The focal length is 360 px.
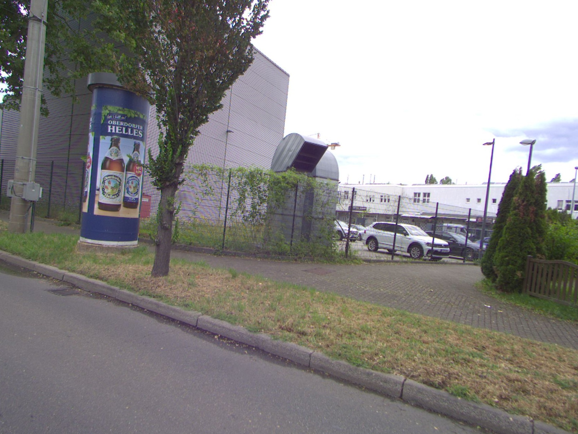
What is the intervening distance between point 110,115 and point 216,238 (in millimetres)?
5655

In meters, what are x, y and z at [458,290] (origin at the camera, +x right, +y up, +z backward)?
(4.68, -1.96, -10.01)

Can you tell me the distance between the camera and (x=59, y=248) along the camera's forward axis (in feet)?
27.1

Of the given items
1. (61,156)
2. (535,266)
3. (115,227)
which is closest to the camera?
(115,227)

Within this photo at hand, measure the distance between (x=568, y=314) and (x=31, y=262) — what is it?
11466mm

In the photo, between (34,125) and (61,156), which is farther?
(61,156)

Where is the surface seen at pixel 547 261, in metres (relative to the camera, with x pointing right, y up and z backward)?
(6.85, -1.14, -9.79)

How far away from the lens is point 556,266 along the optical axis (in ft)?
28.9

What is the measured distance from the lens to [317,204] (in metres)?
12.6

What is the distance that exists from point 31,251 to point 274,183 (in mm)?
6828

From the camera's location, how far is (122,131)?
8418 millimetres

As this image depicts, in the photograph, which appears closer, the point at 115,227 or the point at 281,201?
the point at 115,227

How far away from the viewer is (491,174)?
60.1ft

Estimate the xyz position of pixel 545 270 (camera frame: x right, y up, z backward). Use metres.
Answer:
(6.35, -1.29, -9.12)

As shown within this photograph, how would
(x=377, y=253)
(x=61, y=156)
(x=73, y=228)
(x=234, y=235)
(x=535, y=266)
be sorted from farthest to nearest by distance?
1. (x=61, y=156)
2. (x=377, y=253)
3. (x=73, y=228)
4. (x=234, y=235)
5. (x=535, y=266)

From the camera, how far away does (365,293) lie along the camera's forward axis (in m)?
8.14

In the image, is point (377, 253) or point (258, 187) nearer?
point (258, 187)

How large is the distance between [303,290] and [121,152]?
17.7 feet

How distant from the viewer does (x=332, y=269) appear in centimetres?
1129

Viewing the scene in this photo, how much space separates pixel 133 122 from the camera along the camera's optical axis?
860cm

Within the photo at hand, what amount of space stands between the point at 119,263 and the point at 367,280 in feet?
21.1

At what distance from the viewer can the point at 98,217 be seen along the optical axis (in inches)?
328

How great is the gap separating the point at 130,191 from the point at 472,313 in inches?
319
